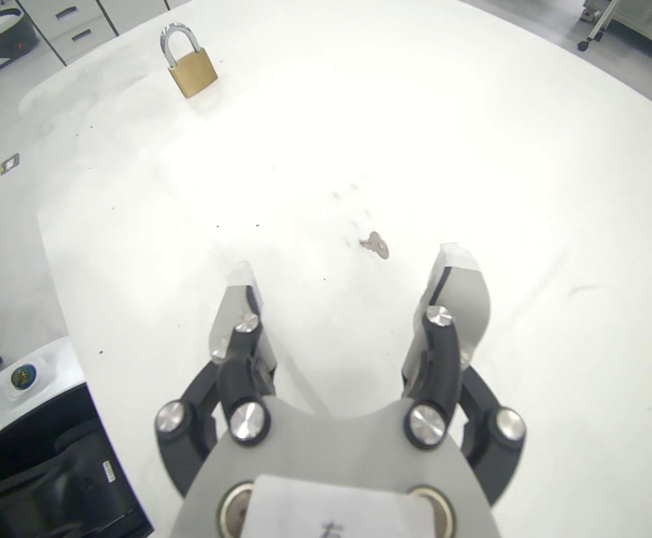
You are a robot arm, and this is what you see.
What's the camera depth reading for the padlock at (188, 68)?
1) 209.8 cm
2) 50.5 cm
3) 24.8 cm
4) 102.9 cm
Answer: 3
Range to the surface at (280, 332)?
1) 27.2 cm
2) 9.6 cm
3) 16.1 cm
Answer: 3
What is the direct line distance between the padlock at (188, 68) and the key at (376, 245)?
1) 13.2 cm
2) 28.0 cm
Answer: 2
For this image, determine the depth of the key at (376, 245).
1) 18.2 cm
2) 9.7 cm
Answer: 1
Please tell me whether the surface at (233, 249) or the surface at (151, 99) is farther from the camera.
1) the surface at (233, 249)
2) the surface at (151, 99)
Answer: 2
For the log: distance between the surface at (427, 87) and the surface at (415, 262)?
1) 31.9 cm
2) 20.4 cm
Answer: 2
